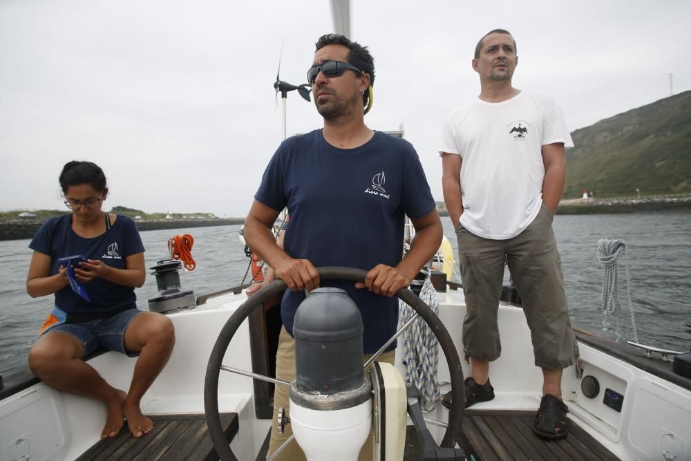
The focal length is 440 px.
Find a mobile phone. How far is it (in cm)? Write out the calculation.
Location: (71, 274)
Opposite edges: (69, 256), (86, 300)
Size in the image = √((86 − 69)² + (300 − 256)²) = 47 px
True size ≈ 17.5 cm
Distance from the camera = focal length × true size / size in the image = 440 × 17.5 / 47 = 163.8 cm
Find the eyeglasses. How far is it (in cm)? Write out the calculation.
Location: (329, 70)
Opposite edges: (307, 73), (363, 72)
Size in the image = √((363 − 307)² + (73 − 72)²) = 56 px
True size ≈ 15.8 cm
Distance from the camera = focal length × true size / size in the image = 440 × 15.8 / 56 = 124.1 cm
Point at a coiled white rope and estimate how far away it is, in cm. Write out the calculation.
Location: (421, 349)
Opposite edges: (426, 280), (426, 411)
Size in the image = 411 − 280 = 131 px
True size ≈ 55.6 cm
Distance from the camera = focal length × true size / size in the image = 440 × 55.6 / 131 = 186.7 cm
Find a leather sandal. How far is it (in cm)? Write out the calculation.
Location: (472, 393)
Opposite edges: (441, 401), (493, 388)
Size in the image = √((493 − 441)² + (401 − 388)²) = 54 px
True size ≈ 21.9 cm
Distance from the camera = focal length × true size / size in the image = 440 × 21.9 / 54 = 178.4 cm
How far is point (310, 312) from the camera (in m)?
0.883
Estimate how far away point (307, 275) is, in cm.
103.5
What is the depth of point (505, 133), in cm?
166.1
